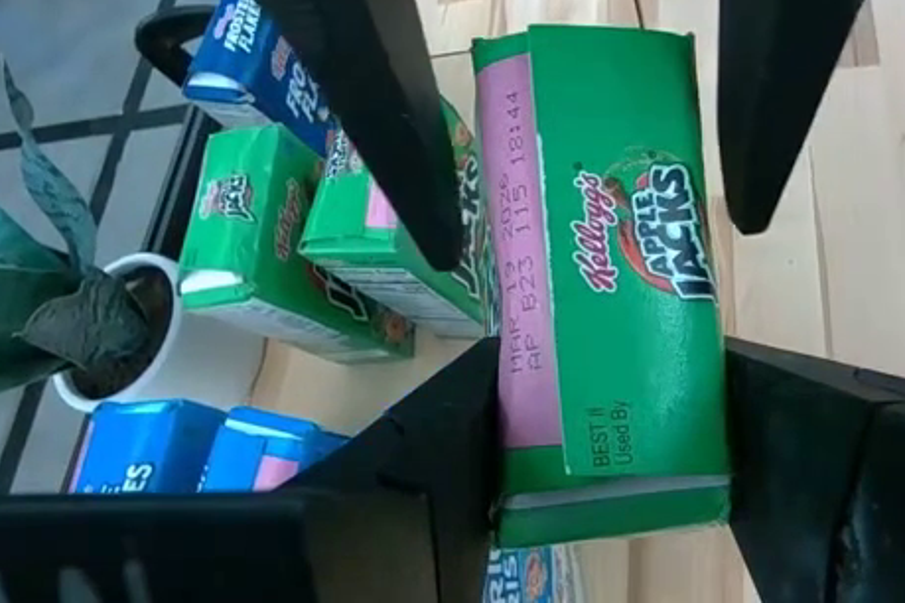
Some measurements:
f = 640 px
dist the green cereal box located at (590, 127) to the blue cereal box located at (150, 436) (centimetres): 21
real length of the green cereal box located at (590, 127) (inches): 3
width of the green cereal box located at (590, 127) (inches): 1
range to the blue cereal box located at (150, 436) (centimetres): 22
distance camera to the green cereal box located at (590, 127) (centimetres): 9
